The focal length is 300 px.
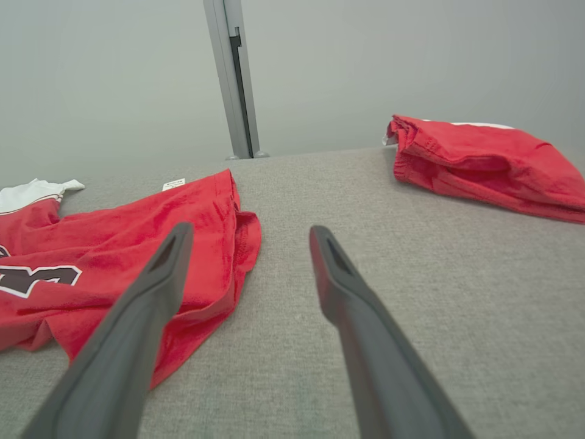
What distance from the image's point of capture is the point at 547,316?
0.183 metres

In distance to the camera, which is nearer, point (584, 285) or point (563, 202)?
point (584, 285)

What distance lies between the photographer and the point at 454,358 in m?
0.165

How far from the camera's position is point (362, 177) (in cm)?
32.1

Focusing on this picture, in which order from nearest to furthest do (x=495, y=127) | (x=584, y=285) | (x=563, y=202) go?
(x=584, y=285), (x=563, y=202), (x=495, y=127)

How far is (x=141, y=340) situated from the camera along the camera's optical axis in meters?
0.062

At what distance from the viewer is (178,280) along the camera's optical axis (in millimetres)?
84

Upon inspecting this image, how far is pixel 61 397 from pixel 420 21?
2.244ft

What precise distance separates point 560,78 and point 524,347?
2.197 ft

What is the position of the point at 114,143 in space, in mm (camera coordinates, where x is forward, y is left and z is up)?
(661, 425, 182)

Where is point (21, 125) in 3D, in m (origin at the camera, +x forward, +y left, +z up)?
(0.631, 0.657, 0.230)

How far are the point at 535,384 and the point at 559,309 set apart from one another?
0.185 feet

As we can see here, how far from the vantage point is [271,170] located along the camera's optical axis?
14.19 inches

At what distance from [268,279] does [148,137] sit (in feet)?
1.946

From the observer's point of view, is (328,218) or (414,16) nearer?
(328,218)

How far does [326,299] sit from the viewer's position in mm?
88

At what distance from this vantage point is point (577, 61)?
0.584 meters

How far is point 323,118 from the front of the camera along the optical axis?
0.648 metres

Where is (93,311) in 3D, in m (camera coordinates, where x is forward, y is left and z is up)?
(0.161, 0.116, -0.054)

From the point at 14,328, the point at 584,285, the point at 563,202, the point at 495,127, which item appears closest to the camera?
the point at 14,328

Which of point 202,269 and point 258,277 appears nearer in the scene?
point 202,269

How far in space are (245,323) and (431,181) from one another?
204 mm

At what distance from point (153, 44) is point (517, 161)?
2.008ft
